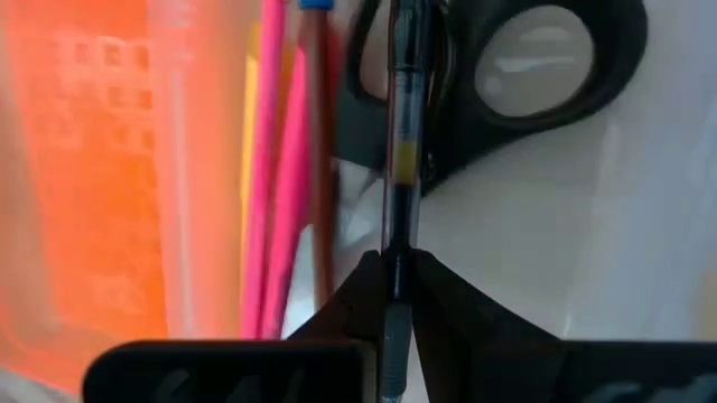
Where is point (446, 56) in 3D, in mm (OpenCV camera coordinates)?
(23, -38, 94)

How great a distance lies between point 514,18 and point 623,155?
0.045 m

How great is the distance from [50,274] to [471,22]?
23.1cm

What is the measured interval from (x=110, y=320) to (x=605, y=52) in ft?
0.755

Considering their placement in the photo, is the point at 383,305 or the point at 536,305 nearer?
the point at 383,305

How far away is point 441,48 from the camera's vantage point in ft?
0.308

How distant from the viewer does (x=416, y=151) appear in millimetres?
90

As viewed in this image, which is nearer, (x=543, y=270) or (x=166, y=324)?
(x=543, y=270)

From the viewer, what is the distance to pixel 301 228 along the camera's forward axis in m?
0.121

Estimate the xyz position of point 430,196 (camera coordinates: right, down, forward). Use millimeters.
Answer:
(23, -2, 116)

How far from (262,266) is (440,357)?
0.247 ft

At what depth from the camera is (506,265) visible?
0.111 m

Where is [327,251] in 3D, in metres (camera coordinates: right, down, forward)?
(-0.011, 0.016, 0.121)

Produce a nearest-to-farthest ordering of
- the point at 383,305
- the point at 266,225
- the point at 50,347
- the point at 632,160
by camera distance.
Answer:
1. the point at 383,305
2. the point at 632,160
3. the point at 266,225
4. the point at 50,347

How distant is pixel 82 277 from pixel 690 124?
9.68 inches

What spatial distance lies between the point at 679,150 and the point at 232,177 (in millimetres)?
132

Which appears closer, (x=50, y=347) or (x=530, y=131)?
(x=530, y=131)

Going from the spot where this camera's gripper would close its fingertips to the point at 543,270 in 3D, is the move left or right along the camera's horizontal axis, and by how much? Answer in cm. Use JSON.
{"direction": "right", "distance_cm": 4.4}

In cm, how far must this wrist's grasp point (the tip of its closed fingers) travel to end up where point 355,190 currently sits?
2.7

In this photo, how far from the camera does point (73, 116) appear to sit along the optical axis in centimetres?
15.6

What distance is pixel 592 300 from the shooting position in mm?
103

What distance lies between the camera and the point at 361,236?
122 mm

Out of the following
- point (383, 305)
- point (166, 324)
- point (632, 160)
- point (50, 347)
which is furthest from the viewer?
point (50, 347)

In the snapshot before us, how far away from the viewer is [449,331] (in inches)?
2.60

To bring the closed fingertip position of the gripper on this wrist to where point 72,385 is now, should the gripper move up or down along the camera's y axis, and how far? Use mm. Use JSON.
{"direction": "down", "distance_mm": 75}

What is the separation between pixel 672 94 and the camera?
8.6 centimetres

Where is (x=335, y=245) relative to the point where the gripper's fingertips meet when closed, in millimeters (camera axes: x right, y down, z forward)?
(-19, -4, 15)
